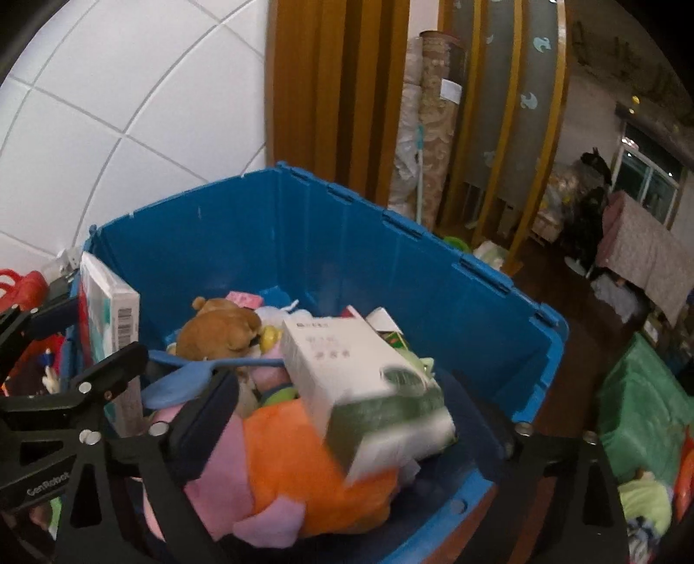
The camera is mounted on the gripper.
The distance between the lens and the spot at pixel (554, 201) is 2257 millimeters.
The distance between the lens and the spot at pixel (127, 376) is 97 millimeters.
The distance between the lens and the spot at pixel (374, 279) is 368 millimeters.
